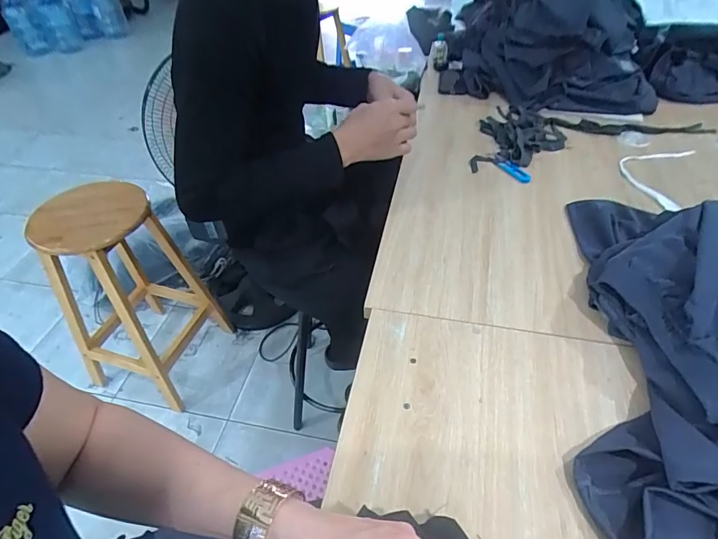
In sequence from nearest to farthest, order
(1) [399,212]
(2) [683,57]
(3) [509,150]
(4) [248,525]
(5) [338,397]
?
(4) [248,525], (1) [399,212], (3) [509,150], (2) [683,57], (5) [338,397]

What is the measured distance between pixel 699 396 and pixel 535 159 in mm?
570

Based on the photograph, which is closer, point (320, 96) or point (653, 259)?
point (653, 259)

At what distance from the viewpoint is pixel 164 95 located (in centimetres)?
100.2

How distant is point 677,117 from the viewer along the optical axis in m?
1.013

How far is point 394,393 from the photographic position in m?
0.549

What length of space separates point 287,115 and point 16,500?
3.012ft

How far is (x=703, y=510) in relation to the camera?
42.1 cm

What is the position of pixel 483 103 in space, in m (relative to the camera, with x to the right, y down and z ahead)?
(0.307, -0.410, 1.086)

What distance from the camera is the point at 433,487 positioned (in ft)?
1.548

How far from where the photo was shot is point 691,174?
83.7 cm

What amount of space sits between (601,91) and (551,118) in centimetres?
16.5

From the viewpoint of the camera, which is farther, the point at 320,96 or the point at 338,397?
the point at 338,397

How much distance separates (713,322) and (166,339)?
156.3 cm

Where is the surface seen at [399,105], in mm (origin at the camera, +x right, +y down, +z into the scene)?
(64, -261, 703)

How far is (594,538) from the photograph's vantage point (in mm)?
435

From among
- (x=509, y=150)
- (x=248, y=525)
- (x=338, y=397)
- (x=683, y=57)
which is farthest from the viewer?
(x=338, y=397)

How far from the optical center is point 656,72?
105.5cm

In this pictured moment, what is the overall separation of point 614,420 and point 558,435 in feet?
0.246

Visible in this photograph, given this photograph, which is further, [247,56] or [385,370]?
[247,56]

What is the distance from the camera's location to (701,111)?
104.3 cm

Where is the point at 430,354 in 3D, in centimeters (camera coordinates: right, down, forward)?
(9.5, 11.3, 59.0)

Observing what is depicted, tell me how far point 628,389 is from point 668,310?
10.9 cm
